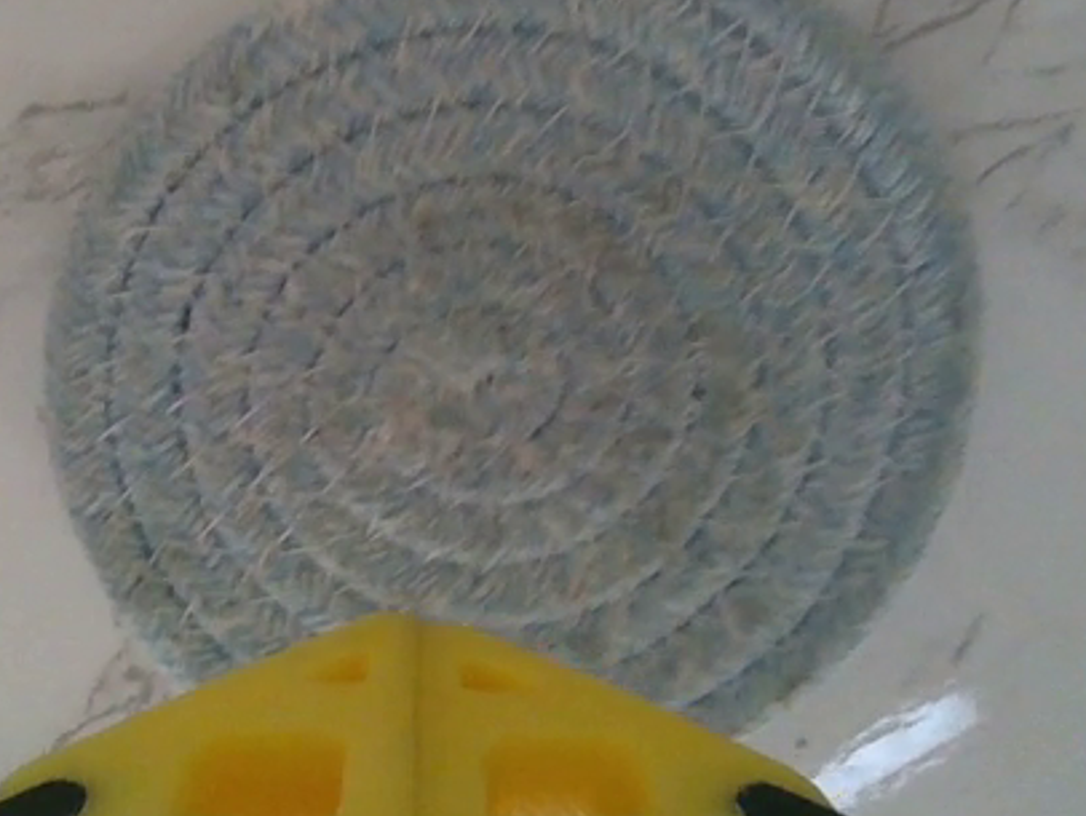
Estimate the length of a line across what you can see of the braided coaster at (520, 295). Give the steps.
True size ≈ 10.8 cm
Opposite edges: (65, 277), (971, 364)
Apparent size = sqrt((971 - 65)^2 + (364 - 277)^2) = 910 px
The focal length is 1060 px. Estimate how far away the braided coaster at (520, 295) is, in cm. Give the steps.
Distance = focal length * true size / apparent size = 1060 * 10.8 / 910 = 12.6 cm
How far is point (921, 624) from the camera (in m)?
0.13
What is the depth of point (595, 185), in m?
0.12
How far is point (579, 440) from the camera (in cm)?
12.6
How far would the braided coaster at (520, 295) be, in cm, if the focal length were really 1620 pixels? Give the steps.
Distance = focal length * true size / apparent size = 1620 * 10.8 / 910 = 19.2 cm
